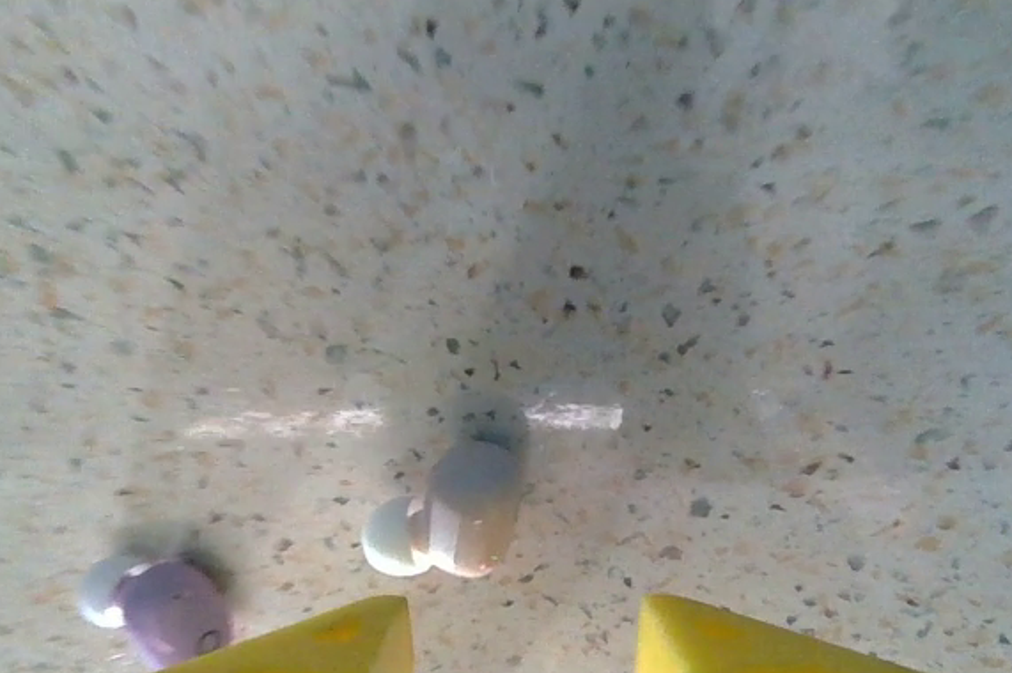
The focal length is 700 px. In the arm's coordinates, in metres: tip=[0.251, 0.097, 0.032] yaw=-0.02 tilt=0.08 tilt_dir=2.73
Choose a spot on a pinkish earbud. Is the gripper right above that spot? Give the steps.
Pinkish earbud: pixel (458, 509)
Spot straight below the gripper: (532, 522)
Error right in the picture: about -0.010 m
Error up in the picture: about 0.012 m
Picture right, in the arm's axes = (cos(yaw), sin(yaw)) = (cos(-0.02), sin(-0.02)) = (1.000, -0.020)
Picture up, in the arm's axes = (-sin(yaw), cos(yaw)) = (0.020, 1.000)
Move = error right * picture right + error up * picture up = -0.010 * (1.000, -0.020) + 0.012 * (0.020, 1.000) = (-0.010, 0.012) m
Goal = tip + move = (0.251, 0.097) + (-0.010, 0.012) = (0.241, 0.109) m
Distance to move = sqrt((-0.010)^2 + 0.012^2) = 0.016 m
Lined up (within 0.02 m)? 0.016 < 0.02, so yes
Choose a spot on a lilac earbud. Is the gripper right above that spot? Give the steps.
Lilac earbud: pixel (165, 606)
Spot straight below the gripper: (532, 522)
Error right in the picture: about -0.062 m
Error up in the picture: about -0.013 m
Picture right, in the arm's axes = (cos(yaw), sin(yaw)) = (cos(-0.02), sin(-0.02)) = (1.000, -0.020)
Picture up, in the arm's axes = (-sin(yaw), cos(yaw)) = (0.020, 1.000)
Move = error right * picture right + error up * picture up = -0.062 * (1.000, -0.020) + (-0.013) * (0.020, 1.000) = (-0.062, -0.012) m
Goal = tip + move = (0.251, 0.097) + (-0.062, -0.012) = (0.189, 0.085) m
Distance to move = sqrt((-0.062)^2 + (-0.012)^2) = 0.063 m
Lined up (within 0.02 m)? 0.063 >= 0.02, so no
